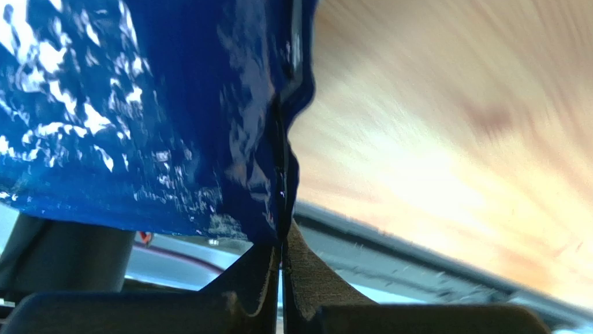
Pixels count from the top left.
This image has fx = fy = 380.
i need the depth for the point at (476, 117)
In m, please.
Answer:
Around 0.129 m.
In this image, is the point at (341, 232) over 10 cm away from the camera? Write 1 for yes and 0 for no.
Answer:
1
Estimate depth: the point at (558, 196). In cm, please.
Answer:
That's 18.0 cm.
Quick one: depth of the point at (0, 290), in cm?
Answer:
17.3 cm, roughly.
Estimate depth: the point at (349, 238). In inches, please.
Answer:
Looks like 11.4 in.
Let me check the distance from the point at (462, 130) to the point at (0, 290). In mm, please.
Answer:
About 218 mm apart.
